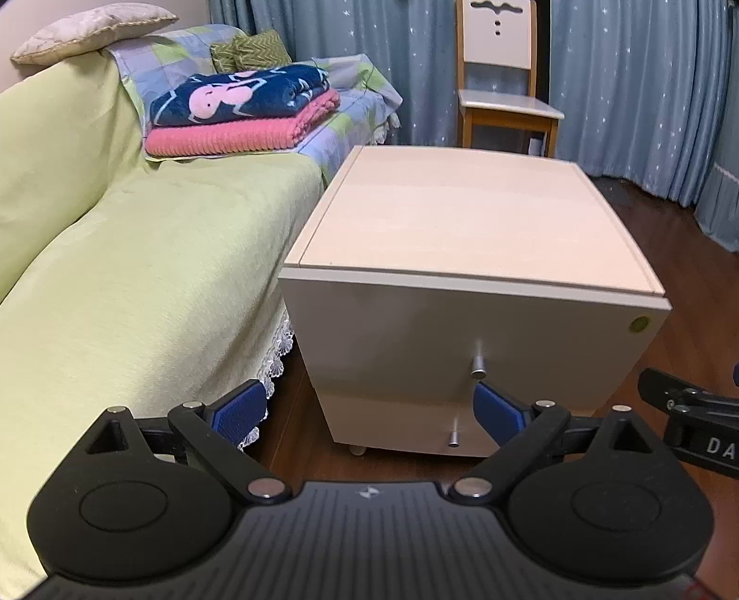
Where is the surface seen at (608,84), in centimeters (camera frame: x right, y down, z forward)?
(111.9, -101.9, 110.4)

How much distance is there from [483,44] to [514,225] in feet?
4.353

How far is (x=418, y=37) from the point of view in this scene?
120.6 cm

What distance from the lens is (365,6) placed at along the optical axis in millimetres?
1159

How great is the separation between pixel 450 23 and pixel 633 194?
1.260 m

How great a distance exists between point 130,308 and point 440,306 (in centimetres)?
40.0

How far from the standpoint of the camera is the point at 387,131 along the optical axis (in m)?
1.456

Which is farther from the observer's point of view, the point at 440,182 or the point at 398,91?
the point at 398,91

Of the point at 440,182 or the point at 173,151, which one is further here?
the point at 173,151

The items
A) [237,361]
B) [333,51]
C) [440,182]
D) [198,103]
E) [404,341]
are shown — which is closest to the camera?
[404,341]

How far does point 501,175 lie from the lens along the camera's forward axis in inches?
18.09

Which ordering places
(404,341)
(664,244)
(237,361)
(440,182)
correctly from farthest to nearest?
(664,244) > (237,361) > (440,182) > (404,341)

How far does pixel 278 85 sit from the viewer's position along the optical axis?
0.717m

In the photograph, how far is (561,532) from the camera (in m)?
0.042

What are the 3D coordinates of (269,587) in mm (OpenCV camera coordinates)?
(-15, 42, 36)

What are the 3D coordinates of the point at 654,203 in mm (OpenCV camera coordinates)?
(1522, -525, 1339)

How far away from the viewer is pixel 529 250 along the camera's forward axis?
33.0 cm

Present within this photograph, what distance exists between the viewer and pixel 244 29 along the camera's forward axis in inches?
48.01

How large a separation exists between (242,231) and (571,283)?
18.76 inches

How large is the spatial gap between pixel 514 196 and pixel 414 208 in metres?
0.141

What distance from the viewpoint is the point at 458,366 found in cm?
37.0

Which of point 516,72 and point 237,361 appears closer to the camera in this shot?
point 237,361

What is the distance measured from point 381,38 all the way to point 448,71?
0.349 metres
